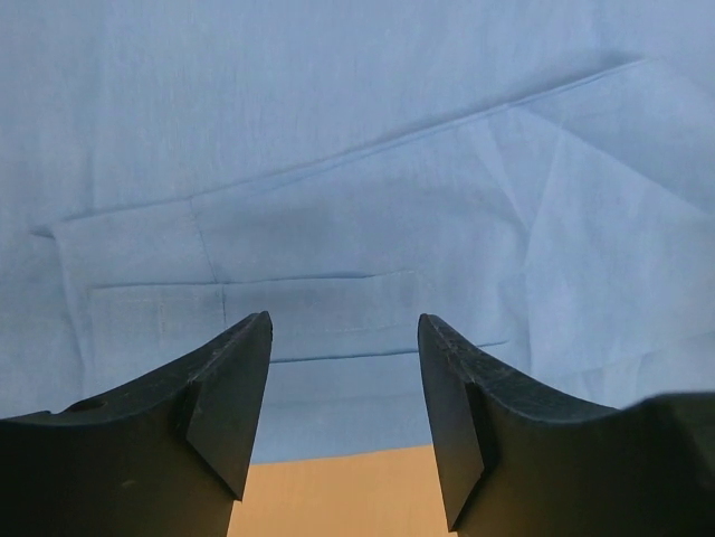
| true distance point (540, 113) to point (502, 245) | 3 inches |
| point (523, 126) distance to camera | 9 inches |
| point (502, 245) distance from lens | 9 inches |
